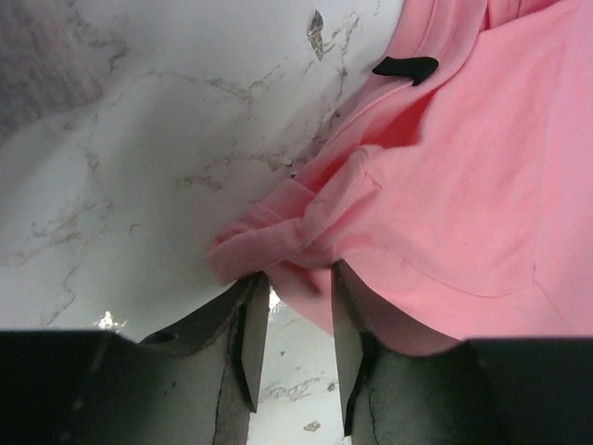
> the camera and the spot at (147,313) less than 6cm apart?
Nope
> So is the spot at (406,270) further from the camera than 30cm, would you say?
Nope
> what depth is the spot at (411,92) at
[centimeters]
About 14.5cm
